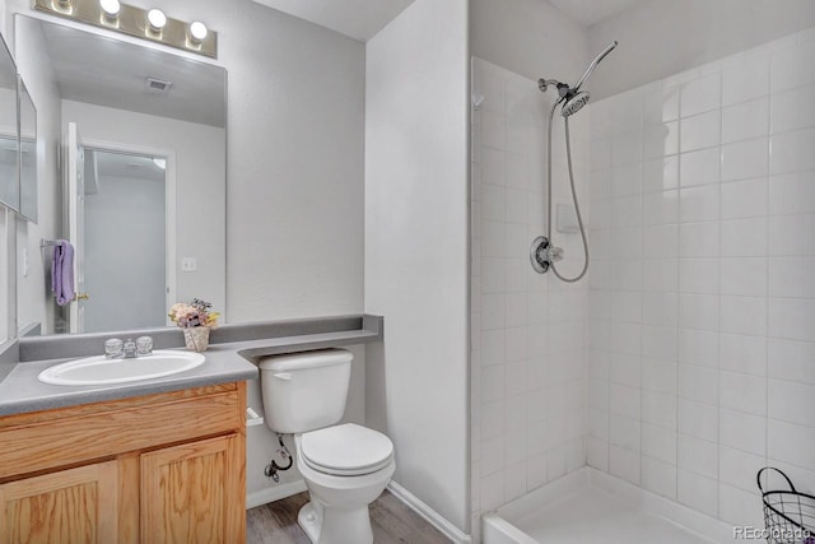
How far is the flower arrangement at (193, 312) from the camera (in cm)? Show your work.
Opposite edges: (168, 315), (219, 314)
Physical size ≈ 21.8 cm
Apparent size = √((219 − 168)² + (315 − 314)²) = 51 px
Focal length ≈ 430 px
Distance = focal length × physical size / apparent size = 430 × 21.8 / 51 = 183.8 cm
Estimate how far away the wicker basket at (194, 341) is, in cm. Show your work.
Opposite edges: (182, 330), (210, 330)
Physical size ≈ 11.8 cm
Apparent size = 210 − 182 = 28 px
Distance = focal length × physical size / apparent size = 430 × 11.8 / 28 = 181.2 cm
